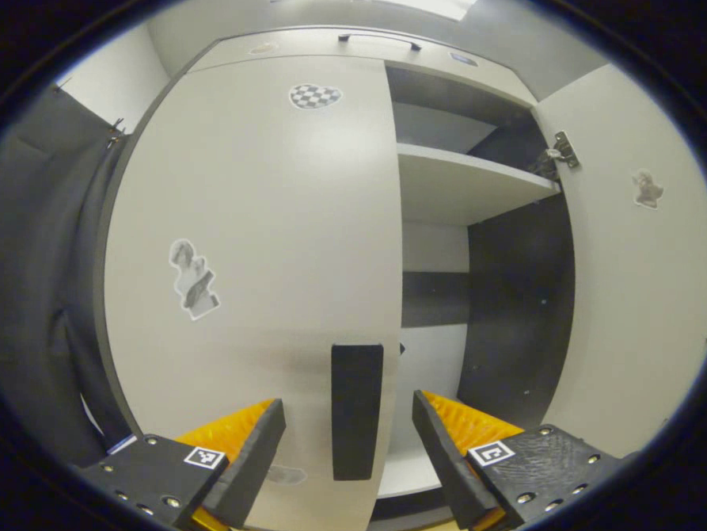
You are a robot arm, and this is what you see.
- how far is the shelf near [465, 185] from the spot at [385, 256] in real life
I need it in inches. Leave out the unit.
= 7.7
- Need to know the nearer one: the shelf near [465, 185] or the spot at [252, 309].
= spot at [252, 309]
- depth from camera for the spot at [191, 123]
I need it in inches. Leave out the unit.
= 6.7
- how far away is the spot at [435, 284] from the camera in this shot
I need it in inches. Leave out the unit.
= 19.4
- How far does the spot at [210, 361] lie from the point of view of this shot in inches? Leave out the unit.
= 6.1
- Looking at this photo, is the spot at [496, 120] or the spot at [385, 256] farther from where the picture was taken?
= spot at [496, 120]
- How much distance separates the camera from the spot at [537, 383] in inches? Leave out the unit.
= 10.8
